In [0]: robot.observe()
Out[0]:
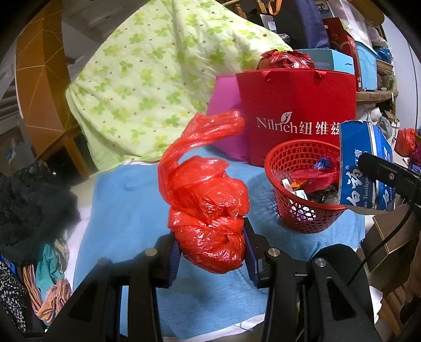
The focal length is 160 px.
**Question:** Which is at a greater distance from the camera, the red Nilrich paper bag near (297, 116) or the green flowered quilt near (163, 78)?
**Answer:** The green flowered quilt.

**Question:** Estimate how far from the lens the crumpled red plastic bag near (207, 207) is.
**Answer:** Approx. 83 millimeters.

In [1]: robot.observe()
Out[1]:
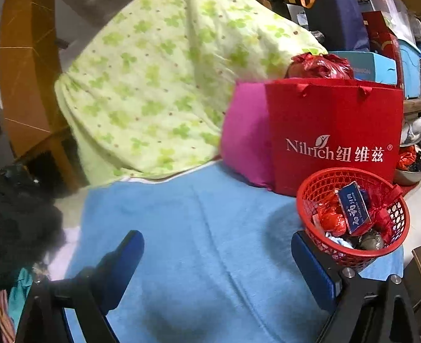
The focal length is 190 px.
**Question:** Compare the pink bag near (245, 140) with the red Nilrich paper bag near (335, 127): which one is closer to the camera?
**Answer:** The red Nilrich paper bag.

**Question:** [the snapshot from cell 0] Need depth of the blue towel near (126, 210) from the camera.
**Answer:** Approx. 565 millimeters.

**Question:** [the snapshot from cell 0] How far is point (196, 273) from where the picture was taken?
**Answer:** Approx. 304 millimeters.

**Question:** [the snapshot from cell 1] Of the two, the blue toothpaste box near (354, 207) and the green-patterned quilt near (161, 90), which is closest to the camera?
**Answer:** The blue toothpaste box.

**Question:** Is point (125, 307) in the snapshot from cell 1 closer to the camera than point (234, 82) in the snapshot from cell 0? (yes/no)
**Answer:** Yes.

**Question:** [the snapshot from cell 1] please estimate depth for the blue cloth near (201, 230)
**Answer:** Approx. 505 millimeters.

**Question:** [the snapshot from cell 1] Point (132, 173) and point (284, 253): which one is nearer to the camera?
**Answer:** Point (284, 253).

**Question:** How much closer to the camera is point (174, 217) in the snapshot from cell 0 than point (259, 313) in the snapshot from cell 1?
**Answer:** 175 millimeters.

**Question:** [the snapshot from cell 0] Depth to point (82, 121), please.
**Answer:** Approx. 836 millimeters.

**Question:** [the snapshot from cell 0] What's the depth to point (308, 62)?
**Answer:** Approx. 382 millimeters.

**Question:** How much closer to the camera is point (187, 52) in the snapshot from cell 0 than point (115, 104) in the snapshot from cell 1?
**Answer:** 255 millimeters.

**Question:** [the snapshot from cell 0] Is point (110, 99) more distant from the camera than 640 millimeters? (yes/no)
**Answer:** Yes.

